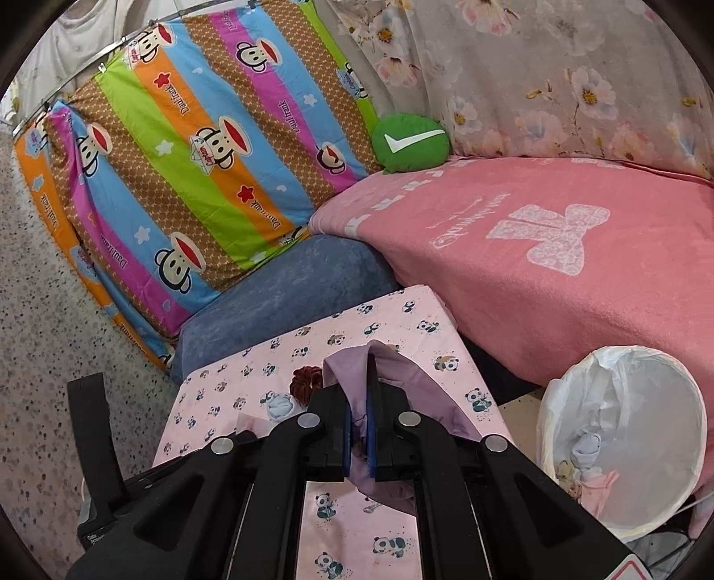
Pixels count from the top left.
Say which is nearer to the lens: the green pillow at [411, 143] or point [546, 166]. point [546, 166]
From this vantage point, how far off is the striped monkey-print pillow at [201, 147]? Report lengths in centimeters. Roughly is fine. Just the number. 73
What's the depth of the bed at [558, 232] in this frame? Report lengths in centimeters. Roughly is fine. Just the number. 41
